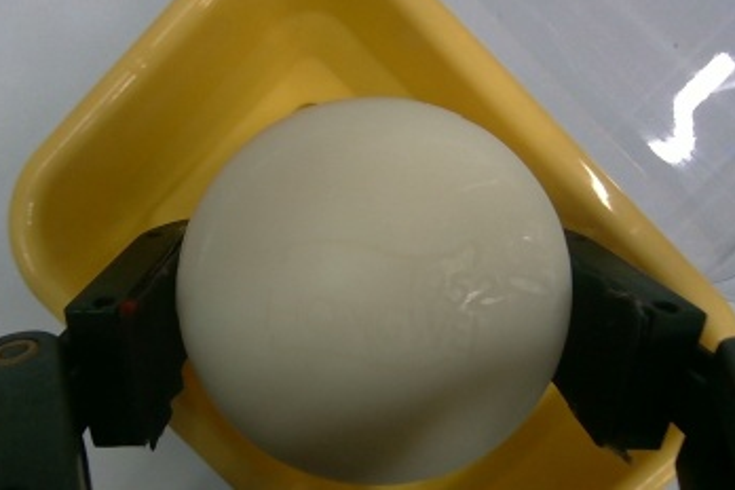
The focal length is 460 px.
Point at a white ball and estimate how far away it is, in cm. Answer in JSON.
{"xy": [374, 284], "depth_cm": 6.6}
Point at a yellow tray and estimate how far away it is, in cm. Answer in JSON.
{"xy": [256, 49], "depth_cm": 10.0}
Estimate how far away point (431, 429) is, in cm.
7.0
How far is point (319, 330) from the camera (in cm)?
6.7
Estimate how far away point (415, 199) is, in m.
0.067
